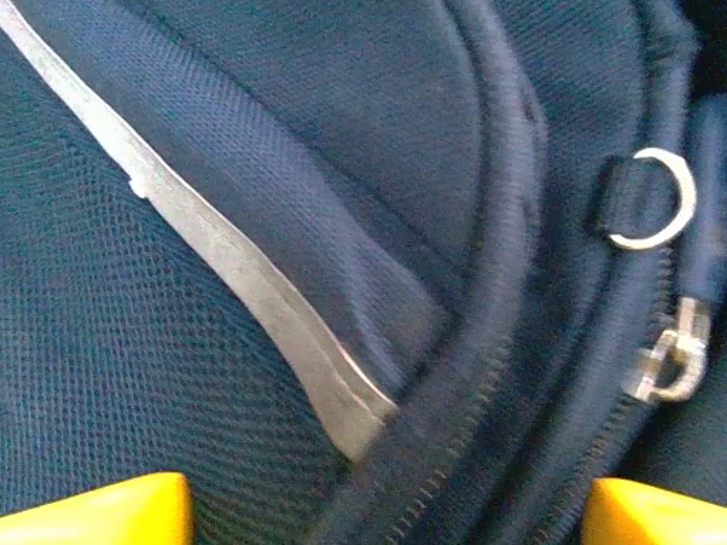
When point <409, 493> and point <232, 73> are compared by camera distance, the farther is point <232, 73>.
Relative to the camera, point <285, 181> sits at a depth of 0.090 m.
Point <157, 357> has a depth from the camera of 0.102 m.
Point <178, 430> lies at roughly 0.098 m from the camera.
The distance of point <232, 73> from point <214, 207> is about 0.028 m.
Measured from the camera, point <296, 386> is 0.088 m away.
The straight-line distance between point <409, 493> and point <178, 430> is 0.044 m.
